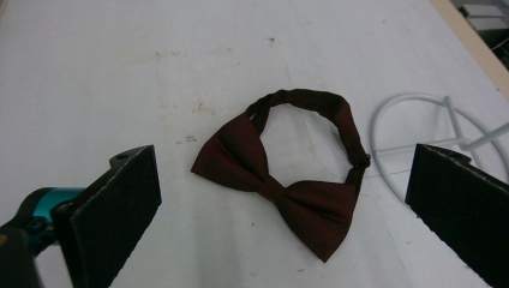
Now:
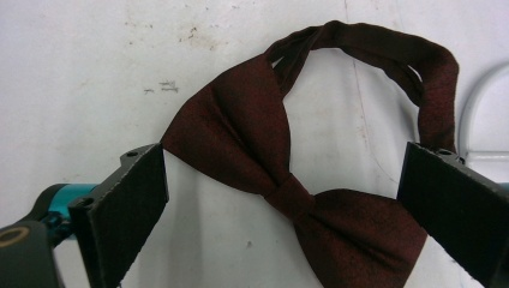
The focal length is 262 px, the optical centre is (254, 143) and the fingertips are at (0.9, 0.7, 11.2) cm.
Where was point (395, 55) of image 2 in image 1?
[319, 103]
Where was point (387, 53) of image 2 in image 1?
[315, 102]
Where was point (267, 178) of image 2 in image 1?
[256, 178]
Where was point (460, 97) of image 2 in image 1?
[368, 121]
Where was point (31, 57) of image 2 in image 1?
[108, 132]
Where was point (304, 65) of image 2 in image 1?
[268, 116]
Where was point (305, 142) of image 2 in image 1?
[276, 160]
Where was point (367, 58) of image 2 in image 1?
[306, 106]
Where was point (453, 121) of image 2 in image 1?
[357, 134]
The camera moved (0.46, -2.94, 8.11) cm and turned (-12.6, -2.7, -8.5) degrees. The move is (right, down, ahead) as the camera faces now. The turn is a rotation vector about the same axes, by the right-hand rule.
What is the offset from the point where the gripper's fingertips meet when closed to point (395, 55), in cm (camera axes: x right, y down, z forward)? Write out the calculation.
Match in image 1: (319, 103)
Lens distortion: small
With the camera's turn undone = (319, 103) rotated by (12.6, 2.7, 8.5) degrees = (346, 52)
Disparity in x = 346 - 395 = -49 px
Pixels from centre = 346 - 254 = 92 px
Depth = (focal length × move right - pixels from centre × move ahead) / disparity = (262 × 0.46 - 92 × 8.11) / (-49) = (120.52 - 746.12) / (-49) = -625.6 / (-49) = 12.8 cm
Right of the camera = (x - centre x) × depth / focal length = (395 - 254) × 12.8 / 262 = 6.9 cm
Down from the camera = (y - centre y) × depth / focal length = (55 - 143) × 12.8 / 262 = -4.3 cm
Offset = (right, down, depth) - fingertips = (6.9, -4.3, 12.8) - (0.9, 0.7, 11.2) = (6.0, -5.0, 1.6) cm
If I closed now, would that point be between the fingertips? no
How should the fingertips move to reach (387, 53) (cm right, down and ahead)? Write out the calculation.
Match in image 1: (315, 102)
Lens distortion: small
With the camera's turn undone = (315, 102) rotated by (12.6, 2.7, 8.5) degrees = (342, 51)
Disparity in x = 342 - 387 = -45 px
Pixels from centre = 342 - 254 = 88 px
Depth = (focal length × move right - pixels from centre × move ahead) / disparity = (262 × 0.46 - 88 × 8.11) / (-45) = (120.52 - 713.68) / (-45) = -593.16 / (-45) = 13.2 cm
Right of the camera = (x - centre x) × depth / focal length = (387 - 254) × 13.2 / 262 = 6.7 cm
Down from the camera = (y - centre y) × depth / focal length = (53 - 143) × 13.2 / 262 = -4.5 cm
Offset = (right, down, depth) - fingertips = (6.7, -4.5, 13.2) - (0.9, 0.7, 11.2) = (5.8, -5.2, 2.0) cm
If I closed now, would that point be between the fingertips? no
